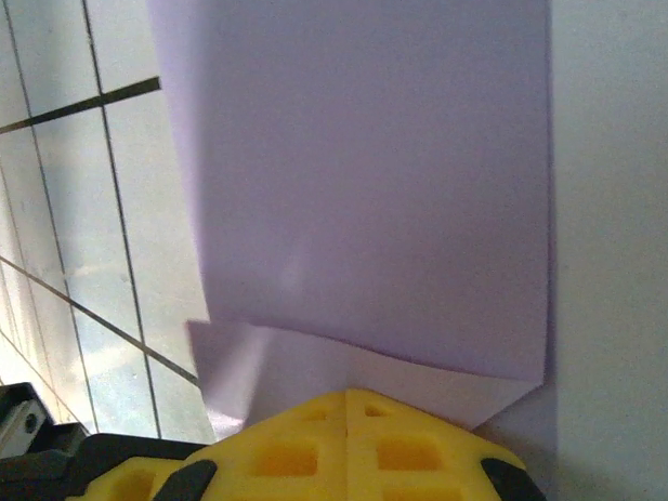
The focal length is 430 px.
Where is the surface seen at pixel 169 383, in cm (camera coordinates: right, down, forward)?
(-6.6, 5.4, 17.1)

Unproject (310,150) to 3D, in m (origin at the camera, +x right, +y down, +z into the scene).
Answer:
(-0.005, -0.021, 0.091)

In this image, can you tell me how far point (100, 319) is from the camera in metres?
0.216

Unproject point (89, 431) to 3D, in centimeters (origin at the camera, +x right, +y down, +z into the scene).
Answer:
(-16.6, 12.3, 28.6)

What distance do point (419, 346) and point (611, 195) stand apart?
0.136 ft

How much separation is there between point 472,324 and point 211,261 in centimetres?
8.2

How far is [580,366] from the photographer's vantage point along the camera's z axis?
62 mm

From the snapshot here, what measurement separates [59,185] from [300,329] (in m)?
0.180

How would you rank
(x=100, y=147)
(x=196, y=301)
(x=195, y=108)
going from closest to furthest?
(x=195, y=108) < (x=196, y=301) < (x=100, y=147)

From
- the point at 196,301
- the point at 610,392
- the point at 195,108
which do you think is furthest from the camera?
the point at 196,301

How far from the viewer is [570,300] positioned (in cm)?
6.1

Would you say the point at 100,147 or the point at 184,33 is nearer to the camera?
the point at 184,33

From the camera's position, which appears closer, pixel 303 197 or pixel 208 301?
pixel 303 197

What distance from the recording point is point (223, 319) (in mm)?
130

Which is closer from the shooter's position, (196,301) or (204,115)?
(204,115)

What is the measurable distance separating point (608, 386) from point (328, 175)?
61 millimetres

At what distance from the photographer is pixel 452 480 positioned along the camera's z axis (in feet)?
0.189

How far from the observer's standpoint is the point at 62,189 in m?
0.213

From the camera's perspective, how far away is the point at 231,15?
9.9 centimetres

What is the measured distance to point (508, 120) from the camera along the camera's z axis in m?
0.062

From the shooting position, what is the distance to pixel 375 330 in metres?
0.088

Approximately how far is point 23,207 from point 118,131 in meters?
0.178

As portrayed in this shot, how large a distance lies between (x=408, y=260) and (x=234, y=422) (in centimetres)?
9.2
